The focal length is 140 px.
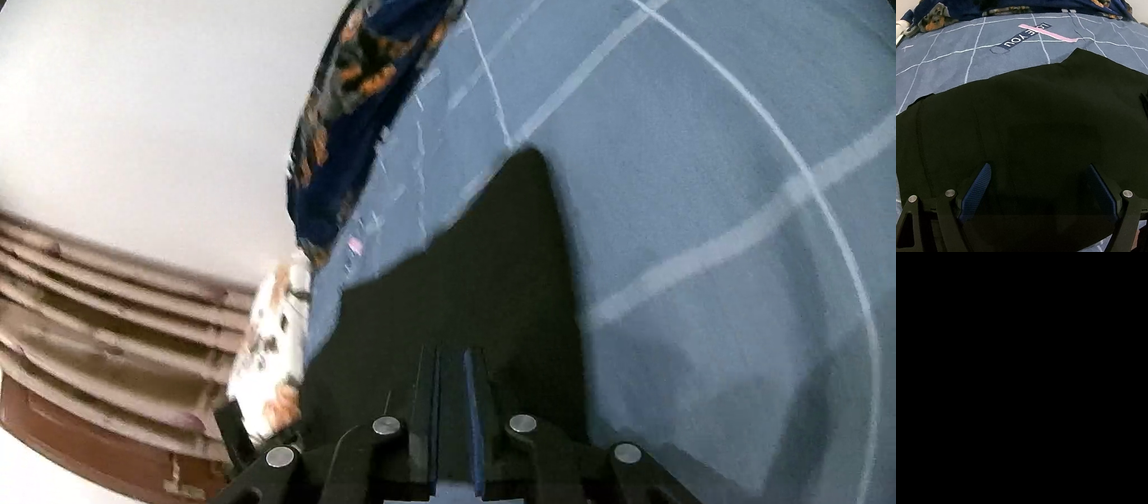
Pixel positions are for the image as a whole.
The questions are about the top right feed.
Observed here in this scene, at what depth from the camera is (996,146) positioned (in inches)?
5.12

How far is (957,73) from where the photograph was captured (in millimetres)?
207

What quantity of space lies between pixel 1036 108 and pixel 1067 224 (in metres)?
0.117

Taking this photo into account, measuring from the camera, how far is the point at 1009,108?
14.1 cm

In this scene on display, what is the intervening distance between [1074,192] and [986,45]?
272mm

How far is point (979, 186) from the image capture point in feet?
0.310

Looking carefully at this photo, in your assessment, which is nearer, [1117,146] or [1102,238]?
[1102,238]

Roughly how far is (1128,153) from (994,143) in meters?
0.146

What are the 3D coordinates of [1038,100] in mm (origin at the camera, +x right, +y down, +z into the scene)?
(16, -26, 145)

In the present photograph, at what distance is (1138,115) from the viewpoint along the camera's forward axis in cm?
15.1

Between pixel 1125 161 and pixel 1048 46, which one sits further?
pixel 1048 46

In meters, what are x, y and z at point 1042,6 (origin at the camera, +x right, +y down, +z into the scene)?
(0.047, -0.334, 0.295)

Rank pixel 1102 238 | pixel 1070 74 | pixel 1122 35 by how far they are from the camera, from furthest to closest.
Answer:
pixel 1122 35
pixel 1070 74
pixel 1102 238

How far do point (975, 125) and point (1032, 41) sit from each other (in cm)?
20.4

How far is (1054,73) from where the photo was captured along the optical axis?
6.93 inches

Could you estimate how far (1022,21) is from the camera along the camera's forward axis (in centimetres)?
28.6

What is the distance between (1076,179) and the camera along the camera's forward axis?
0.120 metres

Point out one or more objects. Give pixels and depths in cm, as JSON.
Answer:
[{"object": "blue grid-patterned bed sheet", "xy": [944, 64], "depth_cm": 22.1}]
